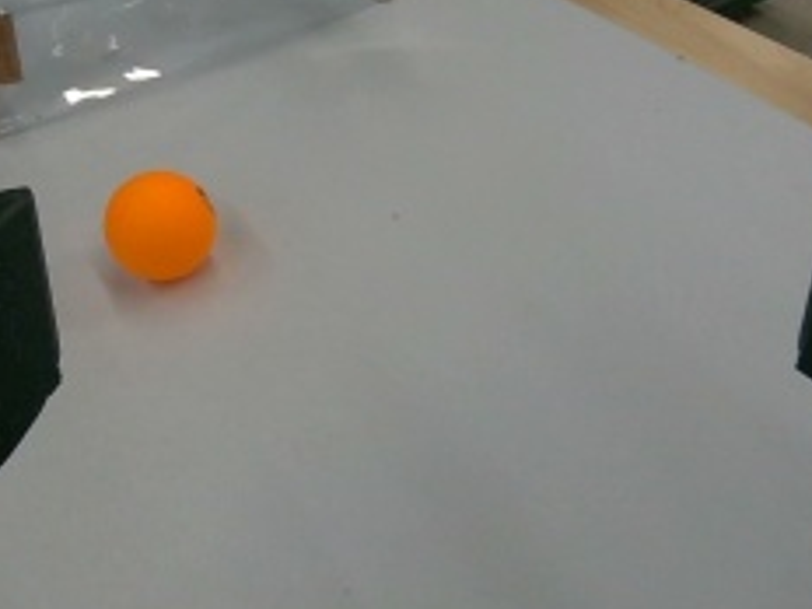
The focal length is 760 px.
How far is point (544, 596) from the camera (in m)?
0.20
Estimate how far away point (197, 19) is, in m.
0.44
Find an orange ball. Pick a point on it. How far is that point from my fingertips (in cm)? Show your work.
Where the fingertips would meet: pixel (433, 271), depth ~ 11.2 cm
Orange ball: pixel (159, 211), depth ~ 26.4 cm
Forward = object depth - fingertip depth = 26.4 - 11.2 = 15.2 cm
Right of the fingertips ~ -8.3 cm
Down from the fingertips ~ -1.2 cm
Straight-line distance = sqrt(forward**2 + right**2 + down**2) = sqrt(15.2**2 + (-8.3)**2 + (-1.2)**2) = 17.4 cm
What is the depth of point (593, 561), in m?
0.21
